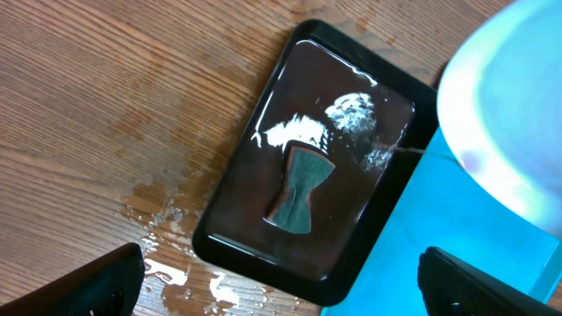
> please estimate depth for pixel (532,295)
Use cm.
40.8 centimeters
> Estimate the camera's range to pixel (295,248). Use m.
0.347 meters
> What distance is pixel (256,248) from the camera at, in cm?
34.0 centimeters
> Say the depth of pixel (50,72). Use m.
0.284 meters
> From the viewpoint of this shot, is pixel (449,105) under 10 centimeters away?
no
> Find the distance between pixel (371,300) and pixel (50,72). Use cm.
45.6 centimeters
